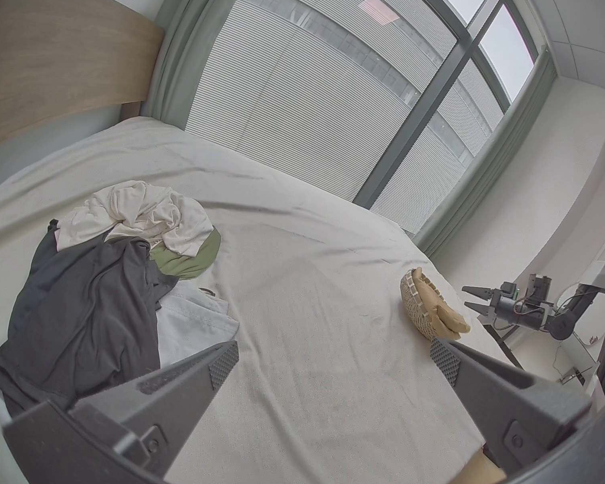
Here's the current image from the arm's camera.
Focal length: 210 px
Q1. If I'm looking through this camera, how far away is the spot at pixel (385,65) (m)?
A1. In camera coordinates, the spot at pixel (385,65) has a depth of 1.040 m.

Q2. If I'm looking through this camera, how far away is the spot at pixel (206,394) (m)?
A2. In camera coordinates, the spot at pixel (206,394) has a depth of 0.069 m.

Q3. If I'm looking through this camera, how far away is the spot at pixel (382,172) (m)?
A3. In camera coordinates, the spot at pixel (382,172) has a depth of 1.433 m.

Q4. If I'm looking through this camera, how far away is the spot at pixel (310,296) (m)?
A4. In camera coordinates, the spot at pixel (310,296) has a depth of 0.493 m.

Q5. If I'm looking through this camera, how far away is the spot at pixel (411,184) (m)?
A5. In camera coordinates, the spot at pixel (411,184) has a depth of 1.494 m.

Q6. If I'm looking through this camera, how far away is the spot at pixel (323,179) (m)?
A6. In camera coordinates, the spot at pixel (323,179) has a depth of 1.459 m.

